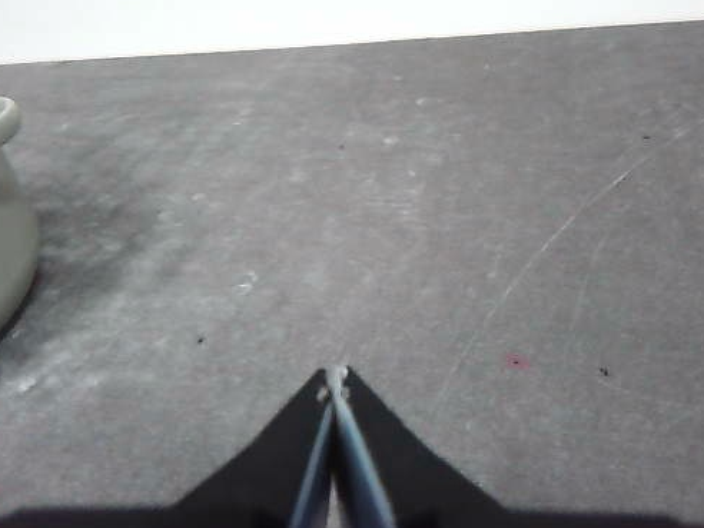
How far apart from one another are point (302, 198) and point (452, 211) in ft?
0.352

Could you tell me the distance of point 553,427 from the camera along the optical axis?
0.875 ft

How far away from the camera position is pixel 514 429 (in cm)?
26.7

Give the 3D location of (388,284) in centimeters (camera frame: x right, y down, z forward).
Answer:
(2.0, 1.1, 35.8)

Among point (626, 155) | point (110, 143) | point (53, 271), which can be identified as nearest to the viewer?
point (53, 271)

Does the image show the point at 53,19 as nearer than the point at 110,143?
No

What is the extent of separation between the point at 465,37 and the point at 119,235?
0.466 m

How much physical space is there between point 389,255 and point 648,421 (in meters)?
0.167

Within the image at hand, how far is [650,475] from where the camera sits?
0.244 m

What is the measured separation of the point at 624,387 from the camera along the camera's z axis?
28.0 centimetres

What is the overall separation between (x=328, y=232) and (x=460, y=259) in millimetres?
88

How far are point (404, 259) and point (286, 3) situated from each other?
1.618ft

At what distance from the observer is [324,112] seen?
58.3 centimetres

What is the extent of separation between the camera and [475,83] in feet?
1.966

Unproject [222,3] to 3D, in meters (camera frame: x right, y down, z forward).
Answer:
(-0.154, -0.310, 0.765)

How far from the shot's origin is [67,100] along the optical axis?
2.260 ft

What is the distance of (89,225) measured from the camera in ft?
1.483

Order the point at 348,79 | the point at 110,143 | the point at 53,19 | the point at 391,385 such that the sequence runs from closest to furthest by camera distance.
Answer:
1. the point at 391,385
2. the point at 110,143
3. the point at 348,79
4. the point at 53,19

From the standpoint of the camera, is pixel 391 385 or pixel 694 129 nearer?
pixel 391 385

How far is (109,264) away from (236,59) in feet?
1.400

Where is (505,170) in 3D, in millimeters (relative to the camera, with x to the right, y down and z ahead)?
(107, -65, 452)

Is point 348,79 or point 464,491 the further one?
point 348,79

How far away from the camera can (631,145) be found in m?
0.463
